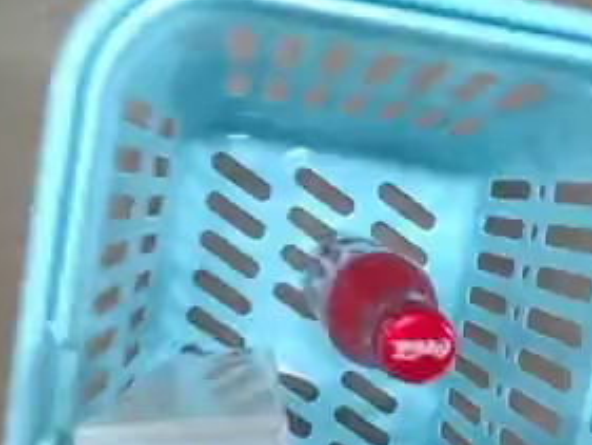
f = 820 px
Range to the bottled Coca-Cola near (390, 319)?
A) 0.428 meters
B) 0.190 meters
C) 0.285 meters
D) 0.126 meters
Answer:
C
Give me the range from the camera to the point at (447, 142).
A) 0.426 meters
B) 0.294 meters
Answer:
A
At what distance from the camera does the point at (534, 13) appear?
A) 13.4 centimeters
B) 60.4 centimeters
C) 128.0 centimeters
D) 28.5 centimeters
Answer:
D
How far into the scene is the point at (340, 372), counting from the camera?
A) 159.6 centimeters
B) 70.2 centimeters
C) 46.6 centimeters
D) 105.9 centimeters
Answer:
C
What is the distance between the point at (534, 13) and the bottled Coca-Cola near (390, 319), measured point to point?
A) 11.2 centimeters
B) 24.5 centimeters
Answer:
A
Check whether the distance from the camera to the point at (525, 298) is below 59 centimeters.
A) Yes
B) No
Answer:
A
